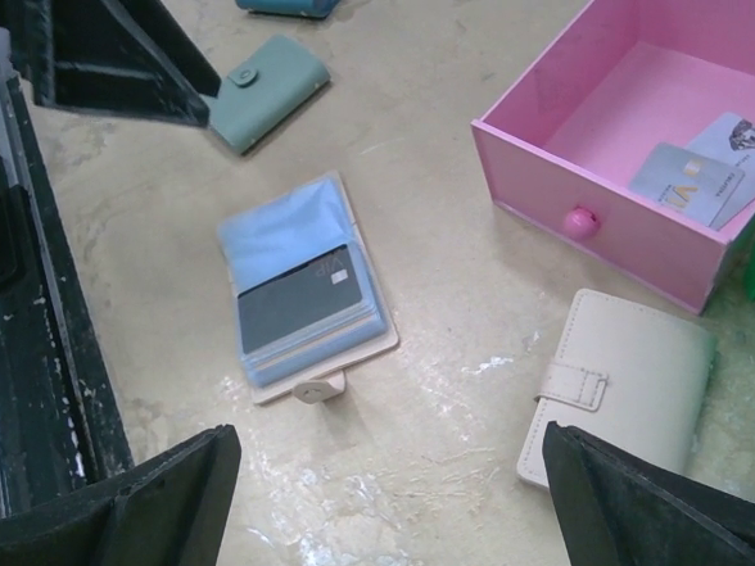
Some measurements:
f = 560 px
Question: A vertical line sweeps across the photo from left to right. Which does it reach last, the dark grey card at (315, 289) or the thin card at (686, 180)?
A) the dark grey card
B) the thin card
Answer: B

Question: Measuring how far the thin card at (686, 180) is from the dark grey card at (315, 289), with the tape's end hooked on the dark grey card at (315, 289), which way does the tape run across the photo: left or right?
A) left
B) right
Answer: B

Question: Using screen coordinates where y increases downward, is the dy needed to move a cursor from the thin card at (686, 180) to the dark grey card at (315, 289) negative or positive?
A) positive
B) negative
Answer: A

